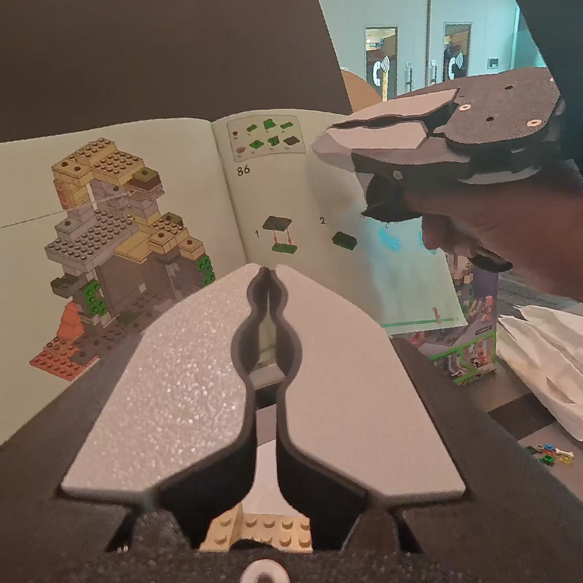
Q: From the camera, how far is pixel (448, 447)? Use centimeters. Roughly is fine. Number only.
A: 7
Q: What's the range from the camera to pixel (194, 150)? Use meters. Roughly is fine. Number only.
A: 0.29
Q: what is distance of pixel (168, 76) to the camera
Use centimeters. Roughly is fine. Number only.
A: 30
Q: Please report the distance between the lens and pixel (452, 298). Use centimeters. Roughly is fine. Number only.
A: 36
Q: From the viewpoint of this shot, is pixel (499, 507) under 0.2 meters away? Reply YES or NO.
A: YES
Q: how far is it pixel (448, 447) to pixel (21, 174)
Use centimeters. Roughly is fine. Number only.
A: 28
